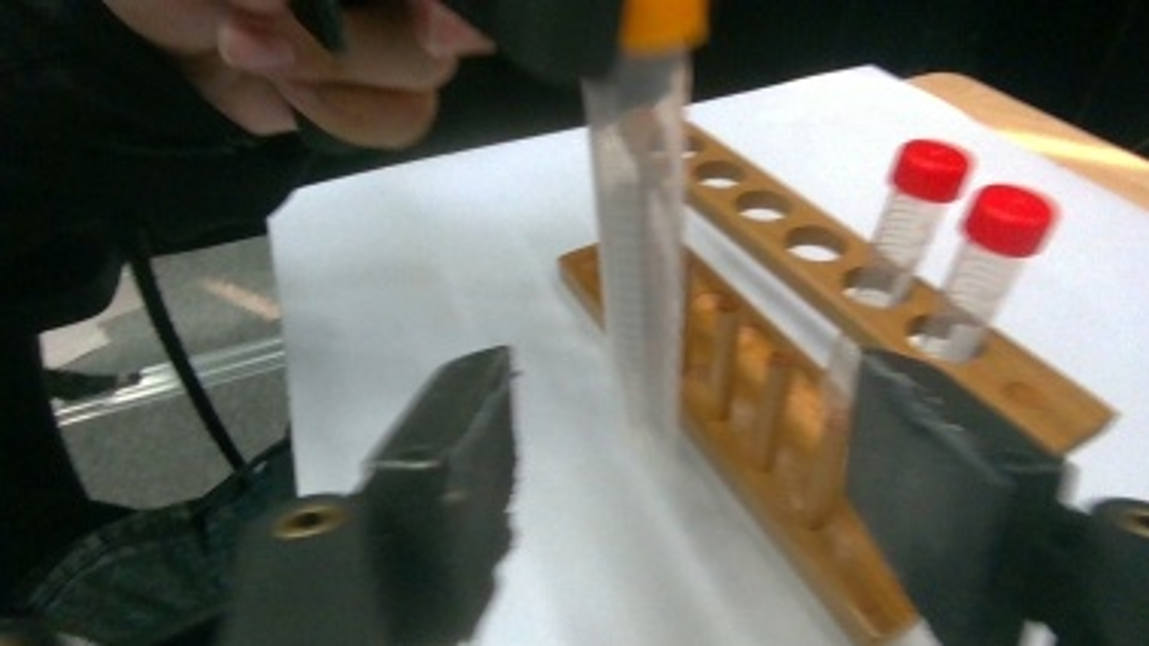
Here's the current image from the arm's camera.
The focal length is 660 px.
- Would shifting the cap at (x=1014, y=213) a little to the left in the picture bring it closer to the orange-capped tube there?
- Yes
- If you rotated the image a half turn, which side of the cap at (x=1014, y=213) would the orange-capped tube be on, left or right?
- Right
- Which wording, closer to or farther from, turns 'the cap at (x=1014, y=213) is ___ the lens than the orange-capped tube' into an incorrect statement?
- Closer to
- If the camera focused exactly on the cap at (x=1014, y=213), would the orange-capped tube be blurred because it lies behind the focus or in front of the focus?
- In front of the focus
